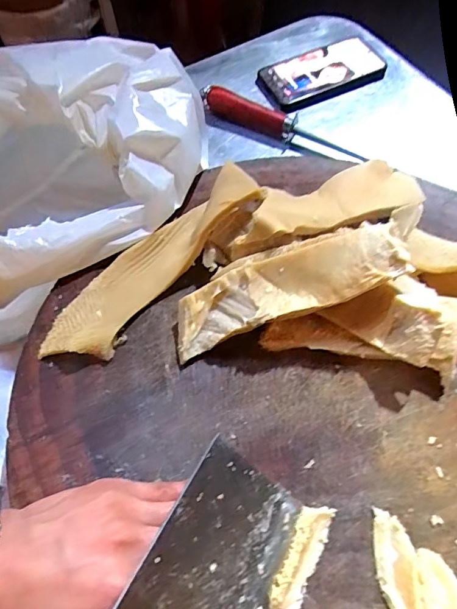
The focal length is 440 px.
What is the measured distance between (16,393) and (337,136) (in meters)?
0.477

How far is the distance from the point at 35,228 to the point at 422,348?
1.029ft

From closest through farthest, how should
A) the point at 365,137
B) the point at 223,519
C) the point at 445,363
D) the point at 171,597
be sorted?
the point at 171,597, the point at 223,519, the point at 445,363, the point at 365,137

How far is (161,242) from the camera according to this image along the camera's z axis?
1.262 feet

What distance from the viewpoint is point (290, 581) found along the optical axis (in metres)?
0.273

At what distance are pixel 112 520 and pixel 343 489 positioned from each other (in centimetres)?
15.6

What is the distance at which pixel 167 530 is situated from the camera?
9.33 inches

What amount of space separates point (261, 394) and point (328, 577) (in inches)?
4.94

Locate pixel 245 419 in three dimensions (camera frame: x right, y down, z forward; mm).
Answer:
(13, 86, 331)

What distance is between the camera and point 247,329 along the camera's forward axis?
0.332 metres

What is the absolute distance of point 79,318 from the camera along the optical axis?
1.139 feet

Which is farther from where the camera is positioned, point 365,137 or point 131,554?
point 365,137

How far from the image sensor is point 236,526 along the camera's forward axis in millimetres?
262

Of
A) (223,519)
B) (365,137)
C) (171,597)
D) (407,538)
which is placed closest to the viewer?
(171,597)

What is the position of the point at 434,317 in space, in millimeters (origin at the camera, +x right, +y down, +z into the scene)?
(141, 9, 303)

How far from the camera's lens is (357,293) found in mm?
316

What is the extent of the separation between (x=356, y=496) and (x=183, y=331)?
17.1cm

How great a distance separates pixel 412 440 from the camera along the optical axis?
12.66 inches

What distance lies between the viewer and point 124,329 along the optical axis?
0.356m

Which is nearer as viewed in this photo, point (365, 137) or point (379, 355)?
point (379, 355)

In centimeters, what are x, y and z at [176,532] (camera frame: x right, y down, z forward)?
(-2.8, 12.4, 24.1)

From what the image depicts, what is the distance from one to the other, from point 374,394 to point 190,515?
16.7 cm

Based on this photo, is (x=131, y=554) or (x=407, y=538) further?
(x=407, y=538)
